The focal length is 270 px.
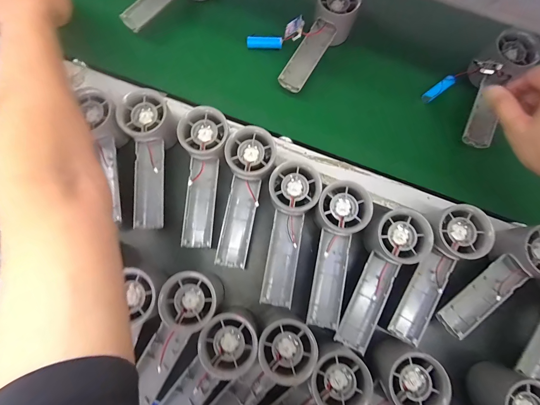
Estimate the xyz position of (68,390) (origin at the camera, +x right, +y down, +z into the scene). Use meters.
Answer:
(-0.096, 0.090, 0.128)

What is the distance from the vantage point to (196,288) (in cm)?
27.8

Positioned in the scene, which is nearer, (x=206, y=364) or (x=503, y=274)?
(x=206, y=364)

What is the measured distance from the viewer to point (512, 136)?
0.837 ft

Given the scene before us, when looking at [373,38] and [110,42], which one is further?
[373,38]

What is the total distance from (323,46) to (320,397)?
1.371 feet

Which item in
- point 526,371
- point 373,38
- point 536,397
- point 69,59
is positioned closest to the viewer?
point 536,397

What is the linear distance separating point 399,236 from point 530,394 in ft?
0.61

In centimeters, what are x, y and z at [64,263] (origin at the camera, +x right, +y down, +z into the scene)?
(-12.0, 3.6, 15.5)

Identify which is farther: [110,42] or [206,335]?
[110,42]

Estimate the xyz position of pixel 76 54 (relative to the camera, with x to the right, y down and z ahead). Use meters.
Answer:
(-0.284, -0.217, 0.391)

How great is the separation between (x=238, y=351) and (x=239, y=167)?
19.3 cm

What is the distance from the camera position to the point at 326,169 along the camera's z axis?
14.04 inches

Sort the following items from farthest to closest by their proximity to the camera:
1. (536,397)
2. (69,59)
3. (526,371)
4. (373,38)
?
(373,38) > (69,59) > (526,371) > (536,397)

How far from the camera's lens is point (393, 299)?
32.1 centimetres

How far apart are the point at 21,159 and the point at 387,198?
36.4cm

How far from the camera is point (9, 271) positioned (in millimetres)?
156

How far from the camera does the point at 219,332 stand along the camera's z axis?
27.2 cm

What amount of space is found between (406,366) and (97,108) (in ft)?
1.45

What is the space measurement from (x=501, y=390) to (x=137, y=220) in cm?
42.1

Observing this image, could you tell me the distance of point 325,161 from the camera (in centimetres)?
35.7

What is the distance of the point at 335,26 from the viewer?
0.36 metres

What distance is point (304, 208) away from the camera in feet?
0.97
